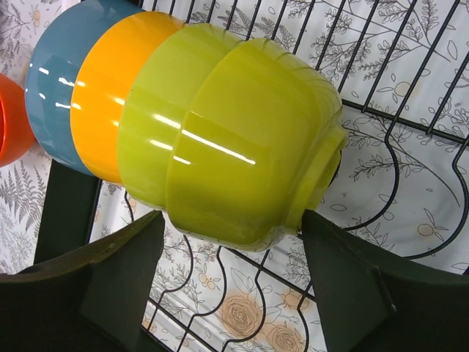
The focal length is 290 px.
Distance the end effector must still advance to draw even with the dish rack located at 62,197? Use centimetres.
6.7 cm
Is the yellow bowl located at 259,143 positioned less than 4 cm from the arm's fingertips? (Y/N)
N
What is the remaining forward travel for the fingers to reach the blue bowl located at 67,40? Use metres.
0.063 m
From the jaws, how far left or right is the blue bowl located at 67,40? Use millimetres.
left 83 mm
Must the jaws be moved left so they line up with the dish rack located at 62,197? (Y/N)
Y
